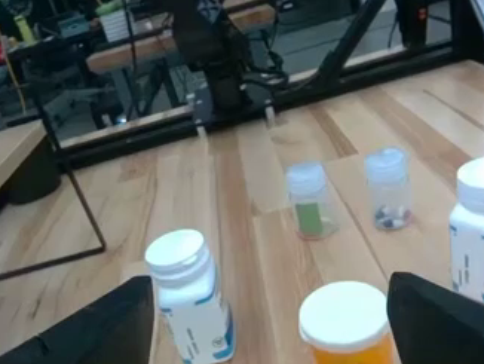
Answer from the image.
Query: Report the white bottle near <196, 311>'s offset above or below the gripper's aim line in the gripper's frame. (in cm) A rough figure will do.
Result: 10 cm down
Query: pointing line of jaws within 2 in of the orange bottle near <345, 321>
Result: no
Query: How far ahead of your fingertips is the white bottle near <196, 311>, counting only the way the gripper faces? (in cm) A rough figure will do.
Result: 16 cm
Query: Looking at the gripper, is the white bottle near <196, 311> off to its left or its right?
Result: left
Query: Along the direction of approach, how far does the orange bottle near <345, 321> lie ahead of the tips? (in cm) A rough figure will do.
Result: 10 cm
